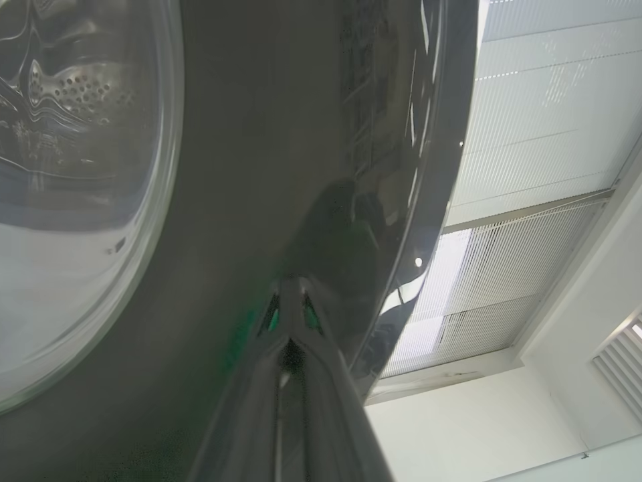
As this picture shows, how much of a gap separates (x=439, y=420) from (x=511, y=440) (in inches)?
17.79

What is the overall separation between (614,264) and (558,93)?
3.680 ft

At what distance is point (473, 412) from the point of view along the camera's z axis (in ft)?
8.057

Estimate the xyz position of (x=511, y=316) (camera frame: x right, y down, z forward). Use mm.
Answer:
(1364, 547, 2517)

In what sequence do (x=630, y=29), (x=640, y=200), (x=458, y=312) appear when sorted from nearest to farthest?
(x=630, y=29) → (x=640, y=200) → (x=458, y=312)

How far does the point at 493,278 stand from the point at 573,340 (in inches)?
28.52

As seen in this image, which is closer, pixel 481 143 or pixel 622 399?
pixel 481 143

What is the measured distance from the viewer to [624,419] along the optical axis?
2.049 m

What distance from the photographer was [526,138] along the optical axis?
1.559m

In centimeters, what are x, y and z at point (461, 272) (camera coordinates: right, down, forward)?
(84.3, 19.2, 208.9)

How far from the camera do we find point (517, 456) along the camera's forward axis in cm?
223.5

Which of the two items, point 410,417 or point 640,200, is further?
point 410,417

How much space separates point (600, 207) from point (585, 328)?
80.1 cm

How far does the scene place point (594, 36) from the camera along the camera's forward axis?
4.250 feet

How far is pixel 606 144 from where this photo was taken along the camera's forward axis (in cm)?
166.0

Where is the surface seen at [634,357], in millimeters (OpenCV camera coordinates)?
(1758, 652, 1964)

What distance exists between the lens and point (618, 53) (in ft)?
4.455

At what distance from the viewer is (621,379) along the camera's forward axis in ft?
6.730

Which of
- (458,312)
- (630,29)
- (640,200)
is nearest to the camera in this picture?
(630,29)

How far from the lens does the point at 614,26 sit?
1.283m

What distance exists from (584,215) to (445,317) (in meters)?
1.010

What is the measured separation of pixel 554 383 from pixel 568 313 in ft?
1.934

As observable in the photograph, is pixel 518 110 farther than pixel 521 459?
No
